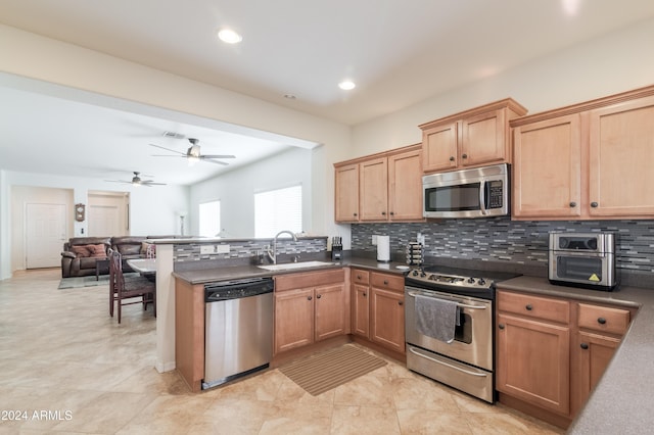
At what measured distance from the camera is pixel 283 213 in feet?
20.0

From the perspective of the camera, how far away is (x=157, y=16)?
7.04 feet

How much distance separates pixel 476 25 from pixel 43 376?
4532 mm

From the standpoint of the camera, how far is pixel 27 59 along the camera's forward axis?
229 cm

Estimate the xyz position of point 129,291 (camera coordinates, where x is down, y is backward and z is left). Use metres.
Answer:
(1.00, -4.18, 2.67)

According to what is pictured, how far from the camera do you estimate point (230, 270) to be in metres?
2.99

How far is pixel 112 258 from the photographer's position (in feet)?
14.2

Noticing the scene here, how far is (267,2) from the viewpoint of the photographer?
2.02 m

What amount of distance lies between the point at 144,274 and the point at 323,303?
2.76 metres

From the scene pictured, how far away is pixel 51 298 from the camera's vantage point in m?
5.51

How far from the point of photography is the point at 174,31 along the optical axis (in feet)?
7.54

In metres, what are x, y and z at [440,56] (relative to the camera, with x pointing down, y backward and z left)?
(-1.37, -2.64, -0.97)

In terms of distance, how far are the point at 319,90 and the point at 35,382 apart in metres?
3.68

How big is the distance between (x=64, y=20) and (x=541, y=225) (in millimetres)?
3949

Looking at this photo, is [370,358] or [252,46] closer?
[252,46]

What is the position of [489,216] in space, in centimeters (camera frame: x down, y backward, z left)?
(0, -272, -143)

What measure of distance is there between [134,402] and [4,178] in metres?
8.77

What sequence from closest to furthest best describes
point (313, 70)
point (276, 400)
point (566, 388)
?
1. point (566, 388)
2. point (276, 400)
3. point (313, 70)

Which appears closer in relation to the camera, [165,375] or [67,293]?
[165,375]

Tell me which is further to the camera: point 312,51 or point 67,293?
point 67,293

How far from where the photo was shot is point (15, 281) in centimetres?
719

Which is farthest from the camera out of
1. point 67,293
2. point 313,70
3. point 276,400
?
point 67,293

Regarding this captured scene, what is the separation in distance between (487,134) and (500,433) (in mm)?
2173
